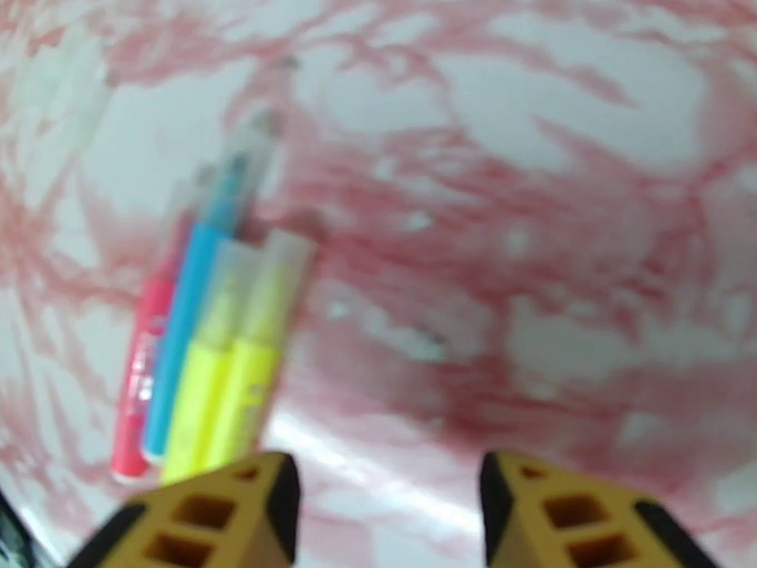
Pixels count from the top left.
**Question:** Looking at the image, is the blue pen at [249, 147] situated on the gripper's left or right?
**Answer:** left

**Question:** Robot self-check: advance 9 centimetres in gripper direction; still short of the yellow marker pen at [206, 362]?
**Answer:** nope

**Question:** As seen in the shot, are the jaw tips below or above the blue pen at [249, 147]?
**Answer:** below

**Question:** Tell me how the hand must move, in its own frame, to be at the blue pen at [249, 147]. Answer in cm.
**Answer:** left by 5.3 centimetres / up by 4.6 centimetres / forward by 9.8 centimetres

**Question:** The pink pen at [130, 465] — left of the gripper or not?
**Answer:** yep

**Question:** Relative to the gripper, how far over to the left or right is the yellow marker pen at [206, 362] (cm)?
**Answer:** left by 6.4 centimetres

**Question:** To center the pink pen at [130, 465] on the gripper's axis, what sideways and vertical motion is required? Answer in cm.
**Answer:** left by 11.3 centimetres / down by 6.6 centimetres

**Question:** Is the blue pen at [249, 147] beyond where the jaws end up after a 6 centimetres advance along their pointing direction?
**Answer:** yep

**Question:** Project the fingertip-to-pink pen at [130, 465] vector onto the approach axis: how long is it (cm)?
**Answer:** 3.8 centimetres

